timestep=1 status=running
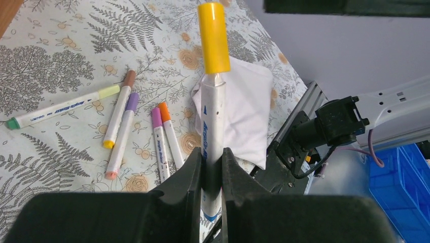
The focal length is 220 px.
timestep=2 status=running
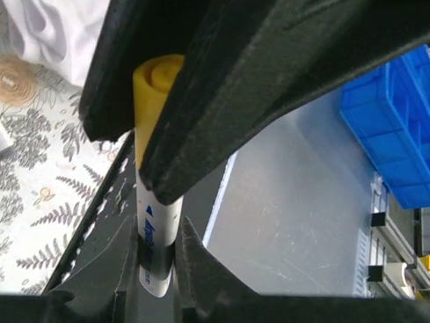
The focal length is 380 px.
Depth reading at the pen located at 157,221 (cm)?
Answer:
About 10.2 centimeters.
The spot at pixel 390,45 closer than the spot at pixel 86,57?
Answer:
Yep.
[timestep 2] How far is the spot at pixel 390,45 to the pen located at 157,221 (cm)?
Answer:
About 6.7 centimeters.
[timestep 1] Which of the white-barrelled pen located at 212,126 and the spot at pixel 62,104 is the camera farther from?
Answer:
The spot at pixel 62,104.
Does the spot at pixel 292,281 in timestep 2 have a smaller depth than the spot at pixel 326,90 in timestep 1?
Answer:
Yep.
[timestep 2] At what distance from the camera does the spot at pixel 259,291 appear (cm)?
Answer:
About 45.3 centimeters.
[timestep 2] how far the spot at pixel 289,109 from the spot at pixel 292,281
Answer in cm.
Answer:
About 47.1 centimeters.
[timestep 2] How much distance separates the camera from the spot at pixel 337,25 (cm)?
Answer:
About 7.4 centimeters.
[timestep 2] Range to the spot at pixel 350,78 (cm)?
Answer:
About 7.9 centimeters.
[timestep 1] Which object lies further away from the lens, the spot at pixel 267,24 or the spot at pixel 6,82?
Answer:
The spot at pixel 267,24.
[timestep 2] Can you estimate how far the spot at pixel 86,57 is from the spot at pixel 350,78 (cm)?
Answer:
About 27.8 centimeters.
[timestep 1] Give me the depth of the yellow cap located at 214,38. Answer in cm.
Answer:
About 9.7 centimeters.
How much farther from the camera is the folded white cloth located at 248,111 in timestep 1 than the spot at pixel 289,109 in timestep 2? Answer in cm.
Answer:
34.3 centimeters.
